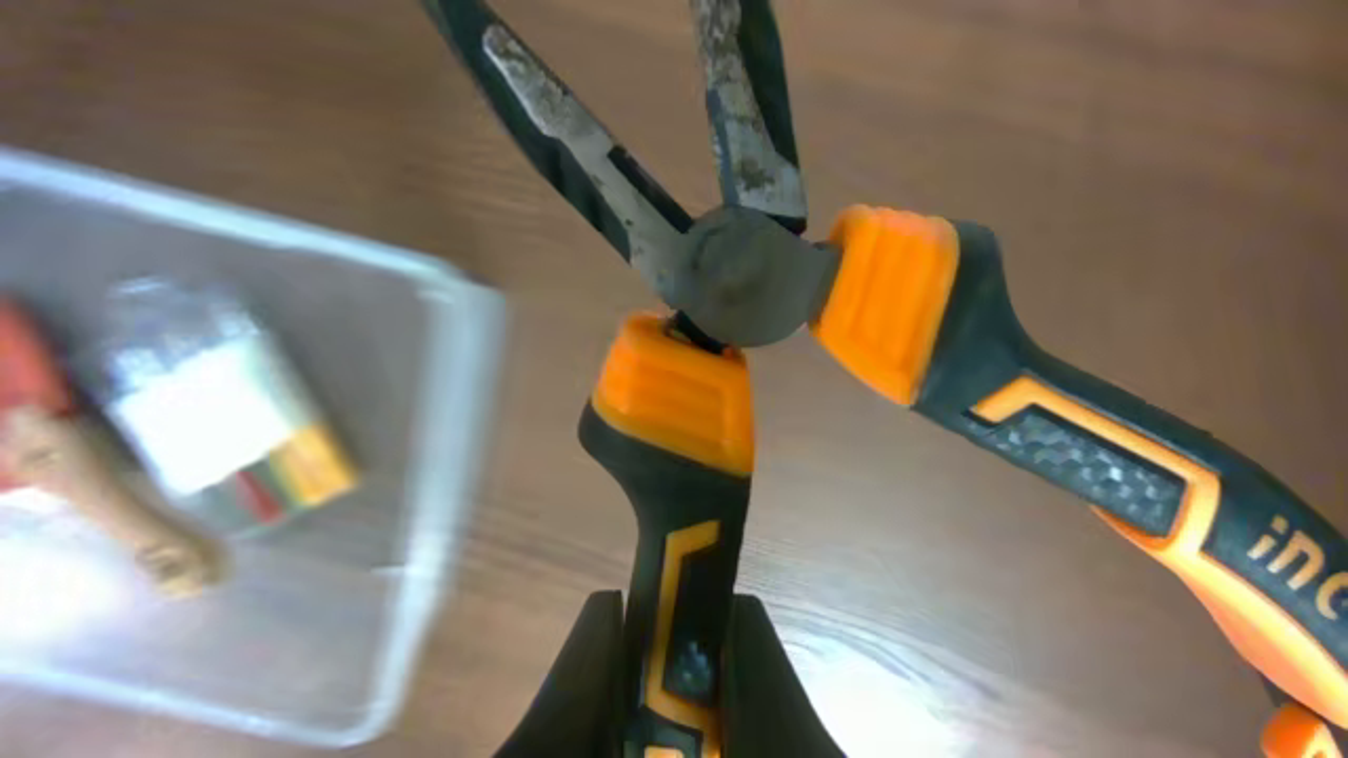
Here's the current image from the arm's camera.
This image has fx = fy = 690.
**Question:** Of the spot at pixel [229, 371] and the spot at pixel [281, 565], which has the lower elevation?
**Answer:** spot at pixel [281, 565]

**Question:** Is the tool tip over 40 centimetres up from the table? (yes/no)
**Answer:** no

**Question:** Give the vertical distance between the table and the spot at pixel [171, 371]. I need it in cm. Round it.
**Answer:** 3

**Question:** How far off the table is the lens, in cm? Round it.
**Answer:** 33

